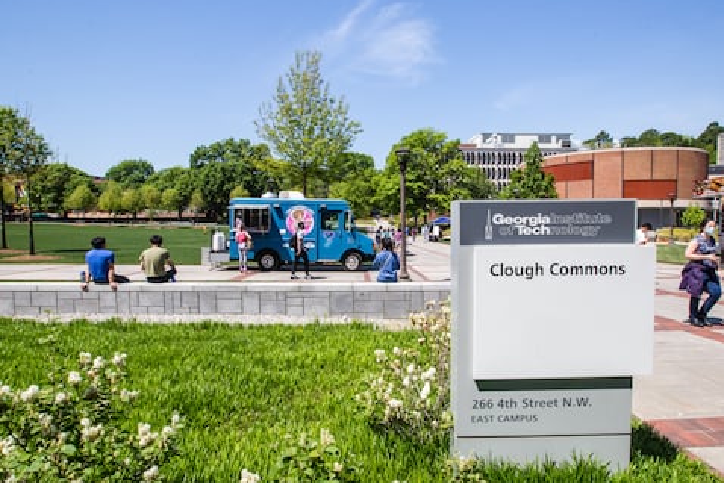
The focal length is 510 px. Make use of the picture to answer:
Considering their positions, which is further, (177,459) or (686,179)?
(686,179)

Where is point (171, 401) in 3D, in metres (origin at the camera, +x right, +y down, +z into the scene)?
(-1.78, 1.50, 4.83)

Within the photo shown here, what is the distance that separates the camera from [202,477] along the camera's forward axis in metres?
3.31

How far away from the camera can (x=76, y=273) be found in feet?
56.8

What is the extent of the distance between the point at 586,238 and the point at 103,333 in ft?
23.4

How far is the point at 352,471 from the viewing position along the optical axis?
2453 millimetres

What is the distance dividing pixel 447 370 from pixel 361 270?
16.1 meters

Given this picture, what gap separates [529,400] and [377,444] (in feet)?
3.70

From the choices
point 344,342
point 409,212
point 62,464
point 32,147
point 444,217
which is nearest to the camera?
point 62,464

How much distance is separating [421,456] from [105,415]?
2.02 meters

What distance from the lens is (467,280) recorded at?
3.33 m

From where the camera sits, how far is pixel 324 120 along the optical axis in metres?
25.7

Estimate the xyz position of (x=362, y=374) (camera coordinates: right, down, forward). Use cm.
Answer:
(1, 149, 574)

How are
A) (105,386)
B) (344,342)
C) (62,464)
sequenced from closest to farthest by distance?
(62,464) < (105,386) < (344,342)

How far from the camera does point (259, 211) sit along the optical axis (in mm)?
20326

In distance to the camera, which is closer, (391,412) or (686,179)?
(391,412)

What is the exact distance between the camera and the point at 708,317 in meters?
9.93

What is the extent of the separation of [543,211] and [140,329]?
23.2 feet

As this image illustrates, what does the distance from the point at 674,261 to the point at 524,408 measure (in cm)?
2549

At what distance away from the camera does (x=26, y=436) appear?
8.45 feet

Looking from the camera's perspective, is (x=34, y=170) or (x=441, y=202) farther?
(x=441, y=202)

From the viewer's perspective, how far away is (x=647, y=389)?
5.65 metres

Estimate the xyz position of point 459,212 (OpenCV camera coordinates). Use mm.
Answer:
(637, -187, 3342)
